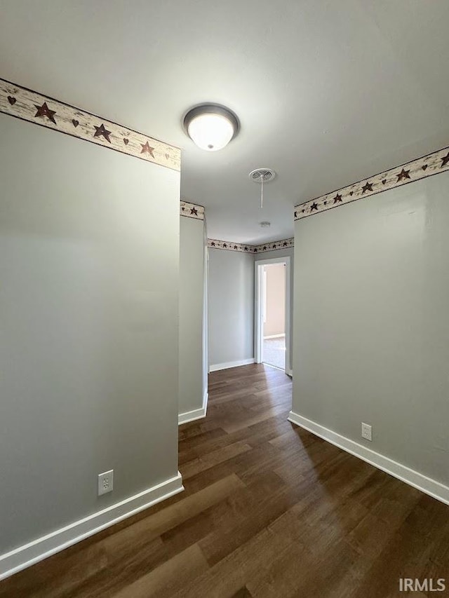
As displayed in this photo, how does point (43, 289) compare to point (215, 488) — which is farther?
point (215, 488)

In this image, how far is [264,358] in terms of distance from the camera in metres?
5.25

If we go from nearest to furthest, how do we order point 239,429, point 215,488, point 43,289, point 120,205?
point 43,289
point 120,205
point 215,488
point 239,429

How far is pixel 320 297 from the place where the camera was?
2.36 meters

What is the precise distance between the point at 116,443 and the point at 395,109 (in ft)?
8.19

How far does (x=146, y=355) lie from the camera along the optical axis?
1.51 metres

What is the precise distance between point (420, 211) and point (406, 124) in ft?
2.11

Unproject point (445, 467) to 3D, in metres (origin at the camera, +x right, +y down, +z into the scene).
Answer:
(1.53, 1.17, 1.58)

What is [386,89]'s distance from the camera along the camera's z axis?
1.11 meters

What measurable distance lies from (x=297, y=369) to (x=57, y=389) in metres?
2.24

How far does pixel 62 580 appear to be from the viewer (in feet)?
3.62

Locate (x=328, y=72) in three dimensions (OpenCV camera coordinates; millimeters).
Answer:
(472, -1026, 1028)

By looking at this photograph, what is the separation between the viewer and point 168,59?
0.99 meters

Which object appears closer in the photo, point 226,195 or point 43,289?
point 43,289

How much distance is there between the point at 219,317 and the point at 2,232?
3506mm

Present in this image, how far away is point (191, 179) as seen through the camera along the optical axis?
204cm

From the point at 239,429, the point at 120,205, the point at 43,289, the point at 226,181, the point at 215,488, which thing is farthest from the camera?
the point at 239,429

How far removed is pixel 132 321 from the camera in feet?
4.79

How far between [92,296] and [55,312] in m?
0.19

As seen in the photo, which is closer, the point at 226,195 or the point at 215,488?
the point at 215,488

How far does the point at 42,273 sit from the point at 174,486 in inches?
65.0

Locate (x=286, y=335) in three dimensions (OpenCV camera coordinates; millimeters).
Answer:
(1196, 702, 4375)

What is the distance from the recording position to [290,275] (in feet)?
14.2
